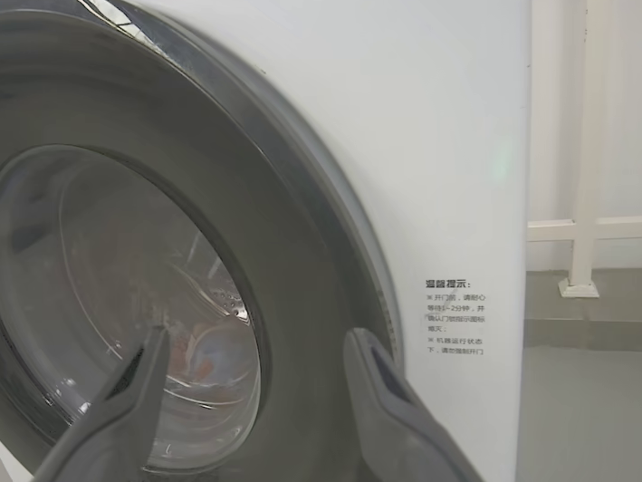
**Question:** Is point <473, 110> nearer than 11 centimetres to the camera or not?
**Answer:** no

**Question:** Which is farther from the spot the photo was taken from, point <580, 64> or point <502, 442>?
**Answer:** point <580, 64>

**Question:** What distance separates point <31, 428> from the camera? Round it. Write numbers in words.
**Answer:** thirty-eight centimetres

**Question:** Please tell me the depth of point <353, 303> as seen from the camera. Round it. Write numbers in words.
**Answer:** twenty-two centimetres

**Question:** In the actual world, point <502, 442> is how far from point <612, 182>? Round it. Write numbers in words.
**Answer:** eighty-one centimetres

**Question:** distance camera point <411, 358>
Round it. Write numbers in words.
**Answer:** twenty-five centimetres

**Question:** In this picture, how far from the camera is point <612, 182>? Round it. Write numbers in words.
**Answer:** ninety-one centimetres

